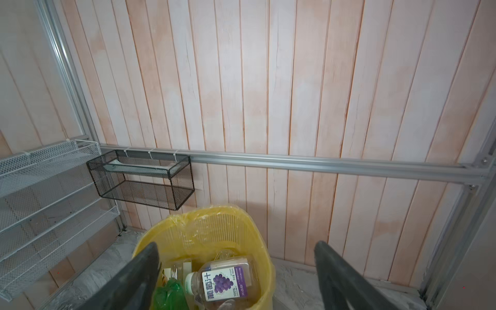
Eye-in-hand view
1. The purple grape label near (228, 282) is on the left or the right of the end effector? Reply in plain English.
The lateral correction needed for the purple grape label near (228, 282) is to the left.
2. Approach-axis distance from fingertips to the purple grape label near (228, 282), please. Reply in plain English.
Only counting the approach direction, the purple grape label near (228, 282) is forward of the fingertip plane by 0.143 m.
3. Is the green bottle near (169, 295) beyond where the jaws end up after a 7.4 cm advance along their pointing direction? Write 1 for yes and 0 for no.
1
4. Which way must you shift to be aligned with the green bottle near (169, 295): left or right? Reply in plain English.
For alignment with the green bottle near (169, 295), the direction of travel is left.
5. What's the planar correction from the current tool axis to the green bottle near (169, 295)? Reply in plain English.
In the gripper frame, pointing the fingers straight at the green bottle near (169, 295) calls for a shift of 0.138 m to the left and 0.302 m down.
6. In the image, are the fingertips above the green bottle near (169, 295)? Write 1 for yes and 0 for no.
1.
